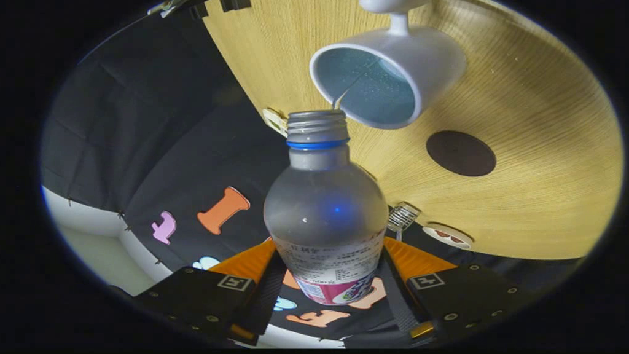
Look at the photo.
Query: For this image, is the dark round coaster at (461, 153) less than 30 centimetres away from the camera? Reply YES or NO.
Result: YES
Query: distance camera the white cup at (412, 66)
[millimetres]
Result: About 68 millimetres from the camera.
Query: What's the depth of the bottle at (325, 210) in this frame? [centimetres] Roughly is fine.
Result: That's 8 centimetres.
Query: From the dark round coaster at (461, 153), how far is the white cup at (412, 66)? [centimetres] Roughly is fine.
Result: Around 18 centimetres.
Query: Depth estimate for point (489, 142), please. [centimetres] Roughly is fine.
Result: 14 centimetres from the camera.
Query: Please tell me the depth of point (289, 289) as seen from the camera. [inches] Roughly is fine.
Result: It's 28 inches away.
